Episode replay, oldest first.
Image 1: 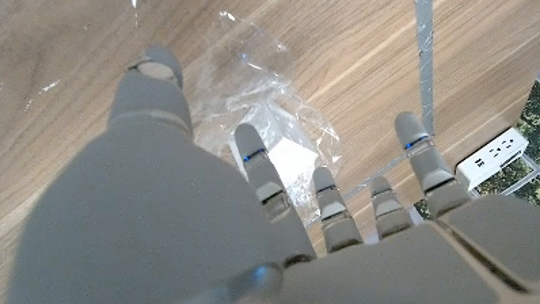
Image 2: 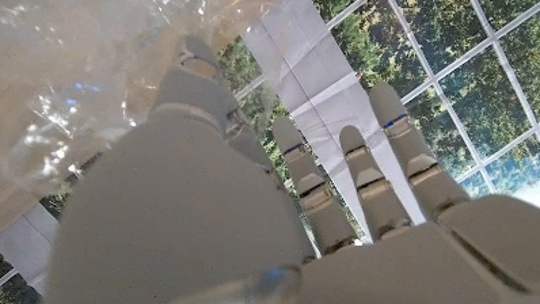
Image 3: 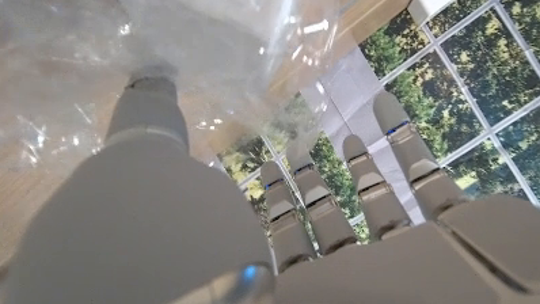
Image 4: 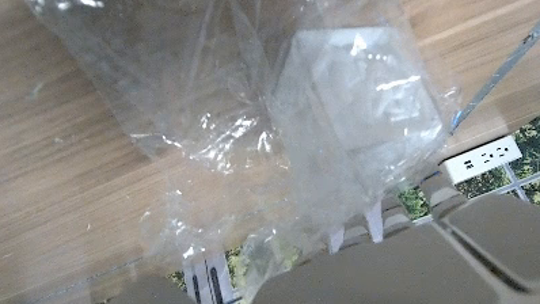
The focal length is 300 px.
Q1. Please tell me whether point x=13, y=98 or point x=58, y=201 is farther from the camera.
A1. Point x=58, y=201

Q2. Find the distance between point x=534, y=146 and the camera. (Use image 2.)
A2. 570 mm

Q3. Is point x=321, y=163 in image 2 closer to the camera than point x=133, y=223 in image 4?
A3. No

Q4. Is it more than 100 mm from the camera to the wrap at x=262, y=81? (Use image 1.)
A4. Yes

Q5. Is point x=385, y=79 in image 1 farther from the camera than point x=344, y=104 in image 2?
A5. No

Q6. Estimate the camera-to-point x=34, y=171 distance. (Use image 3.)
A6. 258 mm

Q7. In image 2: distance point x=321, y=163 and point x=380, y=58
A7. 227 mm

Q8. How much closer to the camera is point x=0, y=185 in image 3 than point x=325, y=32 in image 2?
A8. 356 mm

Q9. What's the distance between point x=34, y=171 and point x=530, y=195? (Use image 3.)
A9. 755 mm

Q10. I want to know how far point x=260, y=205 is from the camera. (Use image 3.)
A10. 681 mm

